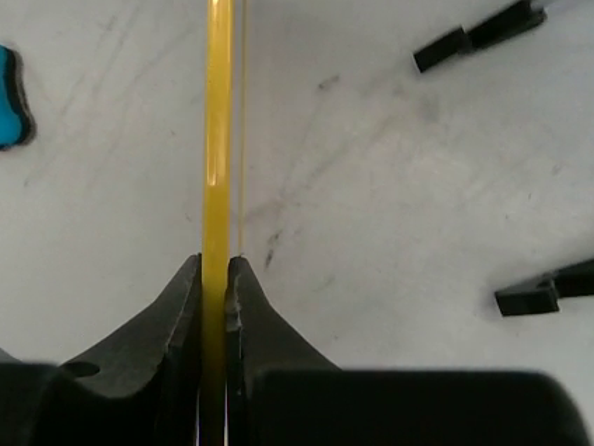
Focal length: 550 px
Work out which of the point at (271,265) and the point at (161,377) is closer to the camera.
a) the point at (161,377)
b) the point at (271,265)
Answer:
a
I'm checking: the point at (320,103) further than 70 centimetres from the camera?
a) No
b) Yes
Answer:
a
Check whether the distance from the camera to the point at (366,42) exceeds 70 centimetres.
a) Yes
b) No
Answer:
b
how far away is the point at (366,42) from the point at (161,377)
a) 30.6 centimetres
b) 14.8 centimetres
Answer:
a
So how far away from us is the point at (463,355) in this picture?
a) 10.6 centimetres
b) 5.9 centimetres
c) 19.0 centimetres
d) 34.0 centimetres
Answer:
d
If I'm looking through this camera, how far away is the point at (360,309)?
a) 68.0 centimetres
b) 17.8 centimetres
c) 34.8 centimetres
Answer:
c
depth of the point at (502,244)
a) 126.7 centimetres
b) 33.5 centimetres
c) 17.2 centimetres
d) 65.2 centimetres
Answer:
b
